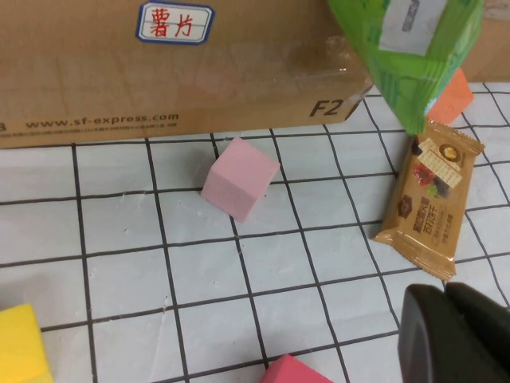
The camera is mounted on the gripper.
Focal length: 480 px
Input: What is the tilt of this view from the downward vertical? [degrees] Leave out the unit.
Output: 35
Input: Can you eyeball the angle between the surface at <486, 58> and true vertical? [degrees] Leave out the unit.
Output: 3
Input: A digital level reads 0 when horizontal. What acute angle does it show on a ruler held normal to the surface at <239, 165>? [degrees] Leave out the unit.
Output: 90
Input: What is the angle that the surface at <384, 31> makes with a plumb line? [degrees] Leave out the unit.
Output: 12
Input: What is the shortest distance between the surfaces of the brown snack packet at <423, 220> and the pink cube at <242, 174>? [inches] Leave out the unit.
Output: 3.5
